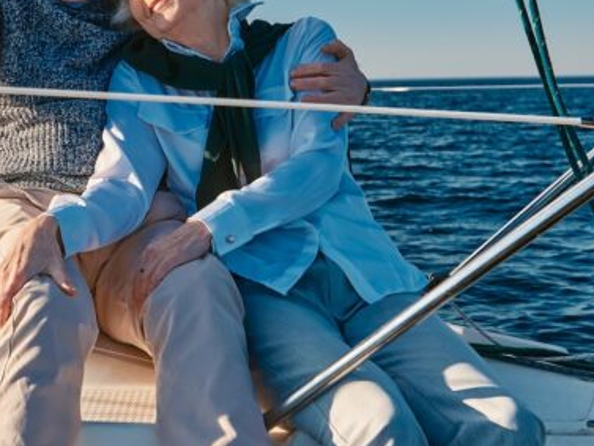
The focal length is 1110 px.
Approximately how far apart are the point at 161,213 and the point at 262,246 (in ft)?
0.78

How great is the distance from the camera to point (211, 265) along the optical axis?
7.03ft

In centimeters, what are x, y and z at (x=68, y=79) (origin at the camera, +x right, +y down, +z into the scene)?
(-54, -34, 257)

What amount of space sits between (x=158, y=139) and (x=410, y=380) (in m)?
0.78

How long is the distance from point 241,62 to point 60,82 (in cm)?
43

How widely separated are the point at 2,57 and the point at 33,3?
0.15 meters

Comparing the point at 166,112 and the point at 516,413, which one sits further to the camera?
the point at 166,112

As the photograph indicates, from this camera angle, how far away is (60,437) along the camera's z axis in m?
1.87

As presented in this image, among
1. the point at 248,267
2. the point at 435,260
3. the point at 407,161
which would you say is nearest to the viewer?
the point at 248,267

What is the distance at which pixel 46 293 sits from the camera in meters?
1.97

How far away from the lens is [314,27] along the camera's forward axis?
2.55 metres

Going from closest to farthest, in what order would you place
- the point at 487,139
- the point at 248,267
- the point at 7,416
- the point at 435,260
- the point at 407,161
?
the point at 7,416, the point at 248,267, the point at 435,260, the point at 407,161, the point at 487,139

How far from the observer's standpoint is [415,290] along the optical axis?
236cm

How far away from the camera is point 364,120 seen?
102 feet

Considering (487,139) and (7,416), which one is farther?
(487,139)

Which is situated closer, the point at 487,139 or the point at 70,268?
the point at 70,268

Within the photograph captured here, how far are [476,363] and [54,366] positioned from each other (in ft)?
2.59

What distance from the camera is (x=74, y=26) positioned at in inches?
101

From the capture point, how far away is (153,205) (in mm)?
2401

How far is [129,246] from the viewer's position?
2301 millimetres

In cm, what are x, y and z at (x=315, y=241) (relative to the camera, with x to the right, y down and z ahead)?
(4, 4, 233)

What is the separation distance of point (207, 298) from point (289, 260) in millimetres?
303

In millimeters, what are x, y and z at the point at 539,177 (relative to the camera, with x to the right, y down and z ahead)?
(3301, -634, 16189)
